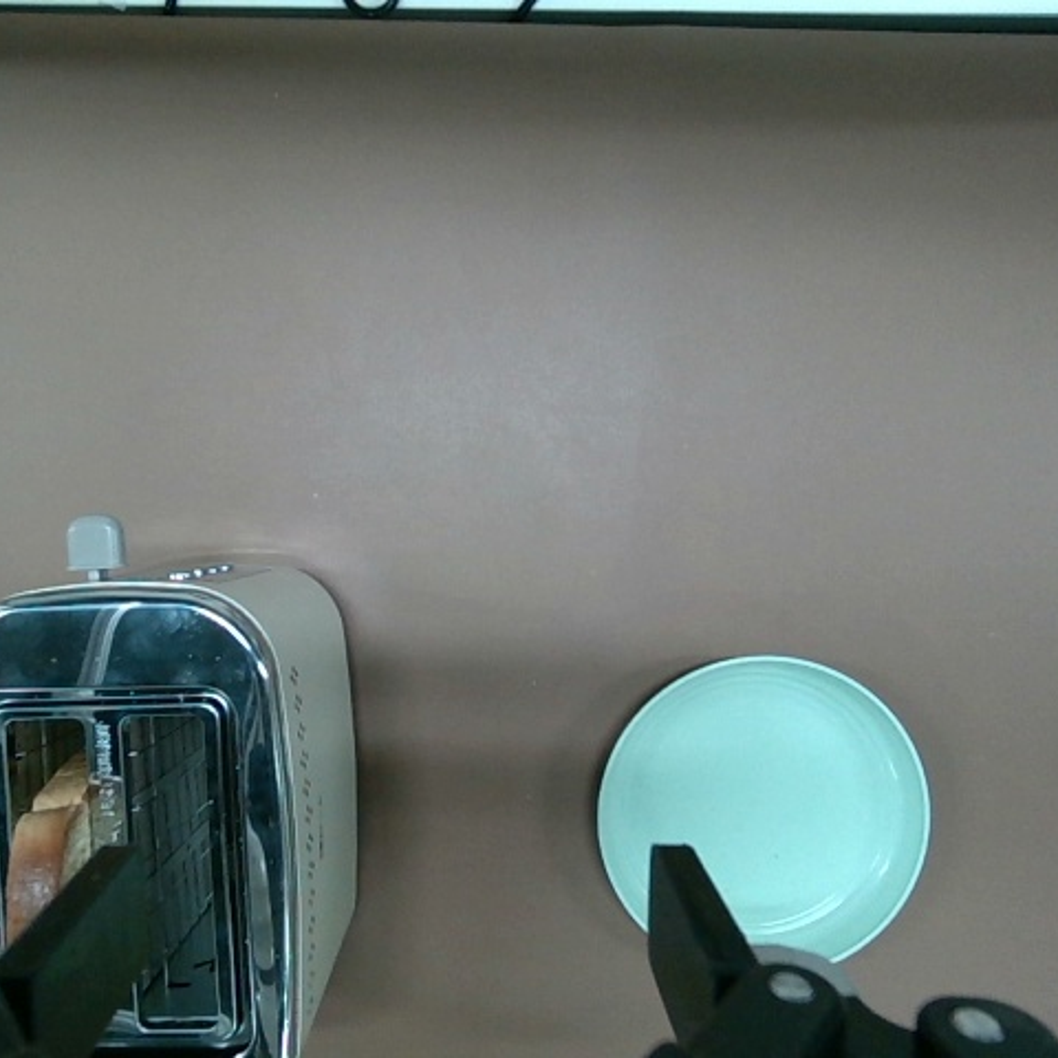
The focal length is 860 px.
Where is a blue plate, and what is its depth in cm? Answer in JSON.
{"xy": [763, 761], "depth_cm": 53.1}
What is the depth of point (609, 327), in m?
0.531
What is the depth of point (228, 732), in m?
0.364
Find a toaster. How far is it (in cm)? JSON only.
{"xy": [190, 682], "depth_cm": 36.2}
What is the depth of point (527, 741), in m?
0.543
